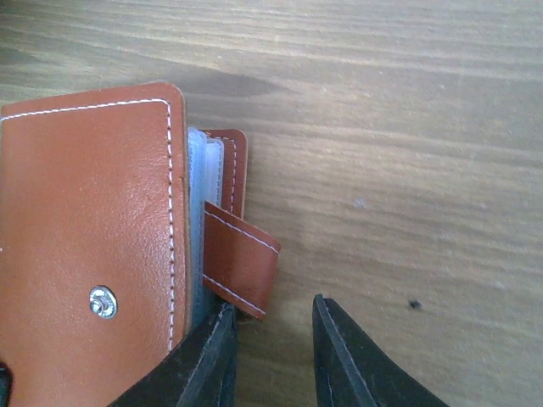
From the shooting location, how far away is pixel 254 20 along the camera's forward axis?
0.404ft

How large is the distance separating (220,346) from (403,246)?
0.059 metres

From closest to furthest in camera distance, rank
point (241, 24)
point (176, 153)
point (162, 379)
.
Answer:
point (162, 379)
point (176, 153)
point (241, 24)

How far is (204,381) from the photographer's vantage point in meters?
0.062

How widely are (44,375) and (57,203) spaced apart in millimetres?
49

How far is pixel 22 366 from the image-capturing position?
9.6cm

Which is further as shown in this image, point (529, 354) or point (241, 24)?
point (241, 24)

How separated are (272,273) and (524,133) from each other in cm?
8.5

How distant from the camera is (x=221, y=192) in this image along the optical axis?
9.8 cm

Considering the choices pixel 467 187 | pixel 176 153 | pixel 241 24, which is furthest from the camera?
pixel 241 24

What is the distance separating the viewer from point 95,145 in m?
0.085

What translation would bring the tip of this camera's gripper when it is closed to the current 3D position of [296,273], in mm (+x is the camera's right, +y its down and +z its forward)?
(7, -12, 7)

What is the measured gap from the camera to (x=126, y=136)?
0.081 m

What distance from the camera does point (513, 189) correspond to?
95mm

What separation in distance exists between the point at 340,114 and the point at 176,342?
83mm

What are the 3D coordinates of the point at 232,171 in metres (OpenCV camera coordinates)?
(-0.012, -0.010, 0.102)

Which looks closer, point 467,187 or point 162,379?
point 162,379

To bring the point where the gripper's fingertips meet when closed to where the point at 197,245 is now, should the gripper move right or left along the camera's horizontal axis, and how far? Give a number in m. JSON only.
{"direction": "left", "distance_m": 0.020}

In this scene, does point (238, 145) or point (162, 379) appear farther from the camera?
point (238, 145)

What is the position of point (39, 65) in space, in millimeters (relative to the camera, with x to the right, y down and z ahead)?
(-99, -59, 139)

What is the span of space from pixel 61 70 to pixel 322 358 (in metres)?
0.147

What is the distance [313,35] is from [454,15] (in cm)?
4.7

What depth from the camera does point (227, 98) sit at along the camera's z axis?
4.68 inches

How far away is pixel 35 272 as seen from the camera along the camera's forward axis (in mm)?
93

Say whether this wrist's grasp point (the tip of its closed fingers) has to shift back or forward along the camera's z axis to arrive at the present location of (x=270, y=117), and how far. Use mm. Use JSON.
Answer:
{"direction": "forward", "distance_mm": 18}

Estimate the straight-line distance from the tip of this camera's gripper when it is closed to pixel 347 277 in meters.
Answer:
0.025

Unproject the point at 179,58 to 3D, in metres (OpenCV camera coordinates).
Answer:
(-0.036, -0.056, 0.126)
